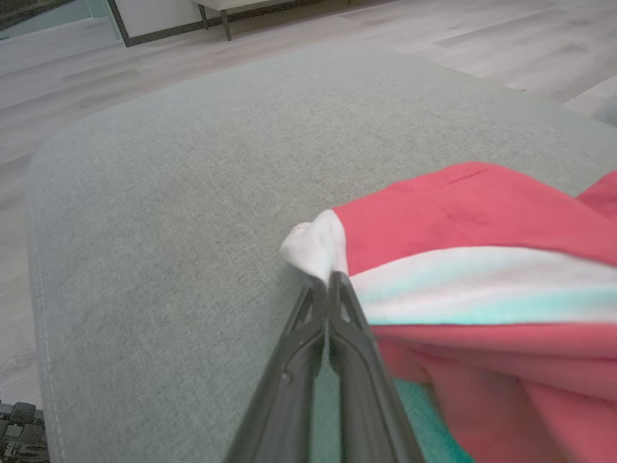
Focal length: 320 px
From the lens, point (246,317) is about 16 centimetres away.
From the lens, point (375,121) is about 27 centimetres away.
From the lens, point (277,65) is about 42 centimetres away.
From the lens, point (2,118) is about 139 centimetres away.
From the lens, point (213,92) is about 36 centimetres away.
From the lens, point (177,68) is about 157 centimetres away.
